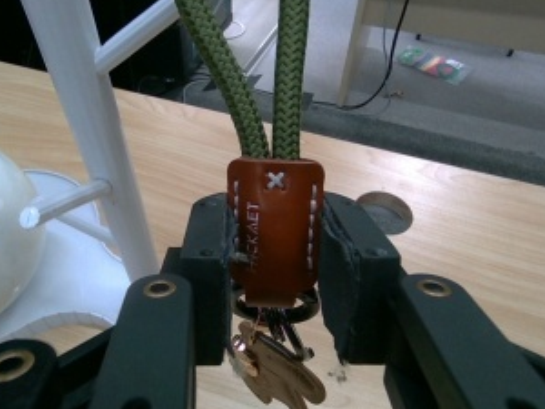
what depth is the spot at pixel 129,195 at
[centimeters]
About 17.9 cm.
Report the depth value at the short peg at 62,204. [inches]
About 5.3 in.
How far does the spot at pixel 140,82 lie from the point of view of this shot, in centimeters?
About 159.2 cm.
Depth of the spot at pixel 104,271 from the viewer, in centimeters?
About 27.9 cm.
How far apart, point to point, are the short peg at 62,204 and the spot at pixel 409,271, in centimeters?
About 25.4 cm.
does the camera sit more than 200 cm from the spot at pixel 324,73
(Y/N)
N.
